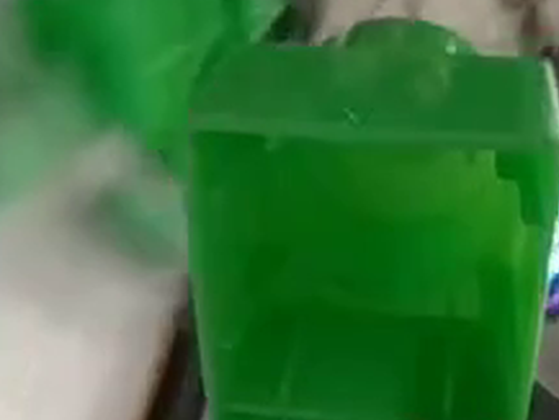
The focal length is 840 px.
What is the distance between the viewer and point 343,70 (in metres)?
0.080

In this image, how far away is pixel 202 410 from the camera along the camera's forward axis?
1.265ft

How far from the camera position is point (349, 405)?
0.277ft

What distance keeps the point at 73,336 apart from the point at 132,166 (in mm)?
75

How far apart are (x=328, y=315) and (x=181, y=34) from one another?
31.7cm

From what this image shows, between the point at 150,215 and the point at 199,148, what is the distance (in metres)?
0.299

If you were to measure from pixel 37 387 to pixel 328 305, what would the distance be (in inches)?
11.00

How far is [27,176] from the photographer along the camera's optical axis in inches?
12.94

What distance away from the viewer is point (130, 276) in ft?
1.273

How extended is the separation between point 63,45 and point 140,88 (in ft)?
0.104

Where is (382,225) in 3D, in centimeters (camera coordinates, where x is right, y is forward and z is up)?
(1.0, 7.7, -0.1)

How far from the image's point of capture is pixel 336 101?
76 mm

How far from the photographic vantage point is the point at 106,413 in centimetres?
35.9

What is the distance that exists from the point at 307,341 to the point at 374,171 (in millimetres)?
20

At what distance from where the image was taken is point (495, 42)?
3.336m

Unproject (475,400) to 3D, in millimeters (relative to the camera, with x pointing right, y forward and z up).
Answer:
(20, 81, -19)

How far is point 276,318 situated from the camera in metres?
0.084

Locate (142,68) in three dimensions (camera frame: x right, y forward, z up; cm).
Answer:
(-5.1, 33.9, 5.4)
